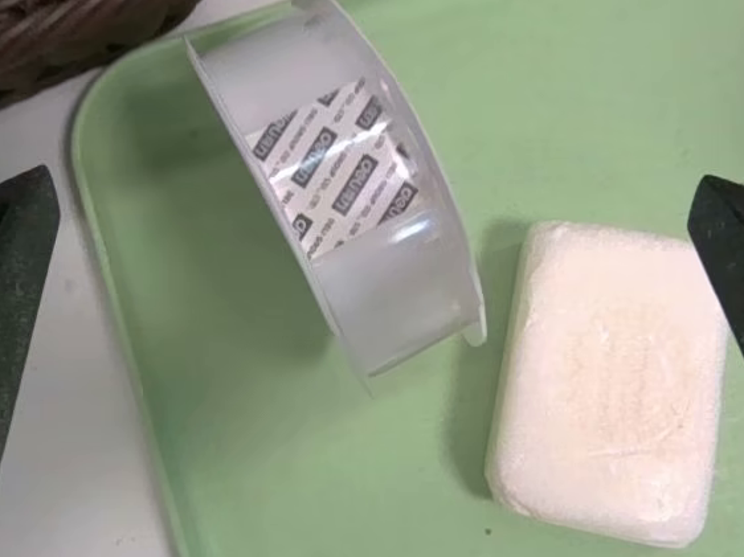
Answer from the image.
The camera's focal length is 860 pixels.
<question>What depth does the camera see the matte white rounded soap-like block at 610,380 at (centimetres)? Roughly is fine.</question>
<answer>24</answer>
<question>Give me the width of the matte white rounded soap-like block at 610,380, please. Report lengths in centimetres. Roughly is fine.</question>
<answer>6</answer>
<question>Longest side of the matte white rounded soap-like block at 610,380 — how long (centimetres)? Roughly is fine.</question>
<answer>8</answer>
